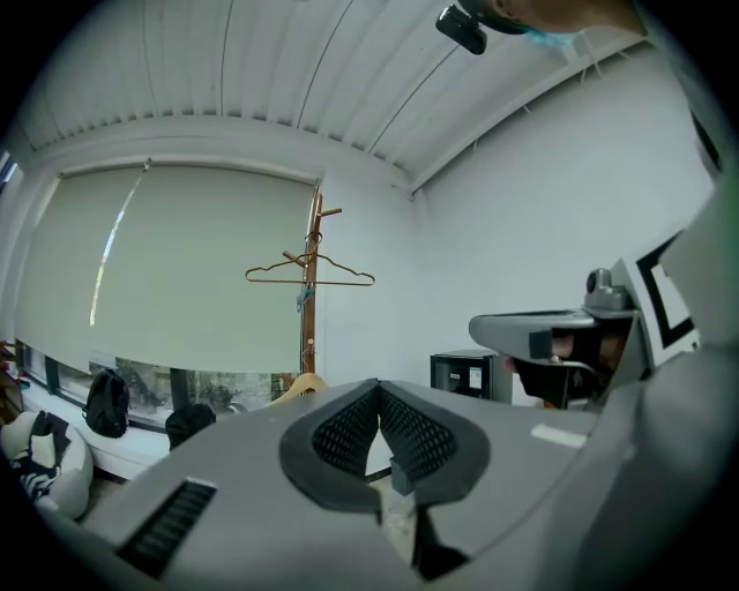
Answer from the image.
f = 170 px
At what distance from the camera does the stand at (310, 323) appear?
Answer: 0.54 metres.
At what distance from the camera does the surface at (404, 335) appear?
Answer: 1.40 metres.
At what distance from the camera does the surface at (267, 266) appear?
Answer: 1.16 metres.
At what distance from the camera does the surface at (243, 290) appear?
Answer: 1.04 metres.
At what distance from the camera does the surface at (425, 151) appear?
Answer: 1.41 metres.
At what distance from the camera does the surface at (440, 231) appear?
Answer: 1.53 metres.
